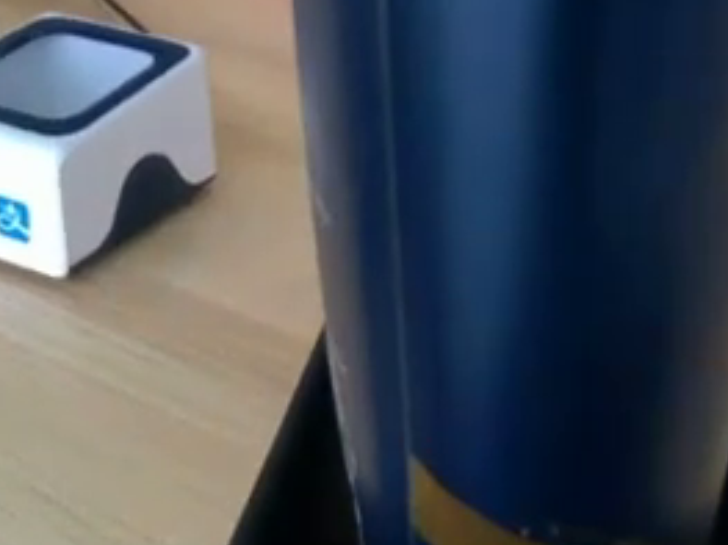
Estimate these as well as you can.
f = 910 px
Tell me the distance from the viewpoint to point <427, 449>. It's roughly 0.060 m from the lens.
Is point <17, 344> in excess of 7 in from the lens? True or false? true
